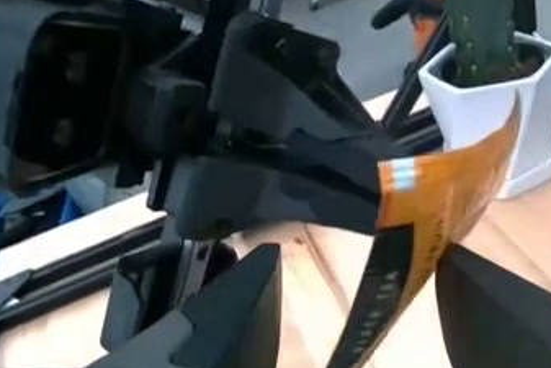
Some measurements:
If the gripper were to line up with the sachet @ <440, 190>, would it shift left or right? right
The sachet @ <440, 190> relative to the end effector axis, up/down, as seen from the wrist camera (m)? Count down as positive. -0.022
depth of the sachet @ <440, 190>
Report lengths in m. 0.091
